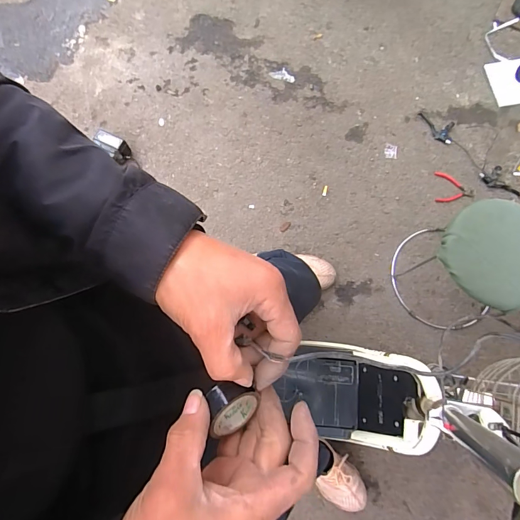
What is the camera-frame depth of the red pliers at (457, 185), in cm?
132.2
